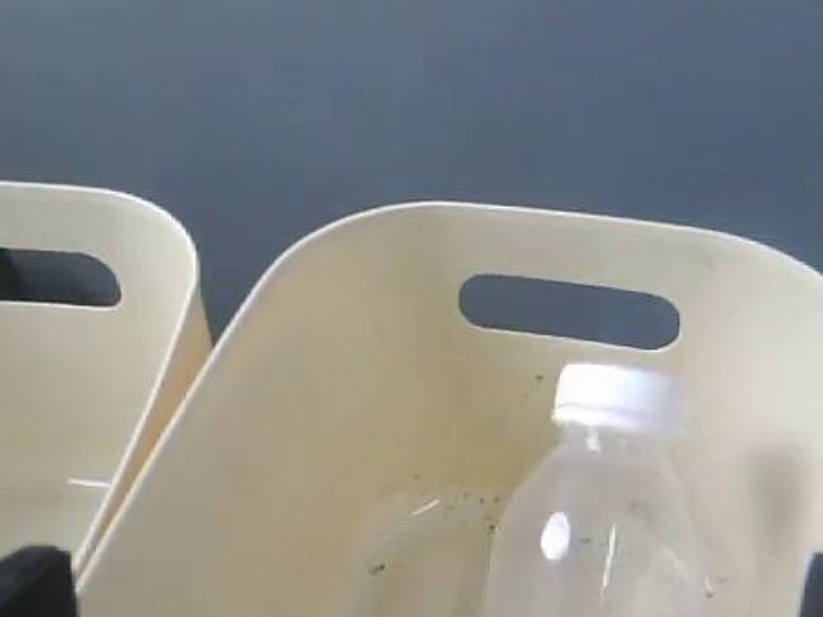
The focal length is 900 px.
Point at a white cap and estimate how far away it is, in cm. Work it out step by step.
Location: (621, 398)
Opposite edges: (616, 428), (624, 368)
Apparent size = √((624 - 616)² + (428 - 368)²) = 61 px
Real size ≈ 2.1 cm
Distance from the camera = focal length · real size / apparent size = 900 · 2.1 / 61 = 31.0 cm
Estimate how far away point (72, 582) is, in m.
0.118
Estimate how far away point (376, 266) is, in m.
0.298
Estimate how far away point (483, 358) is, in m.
0.332
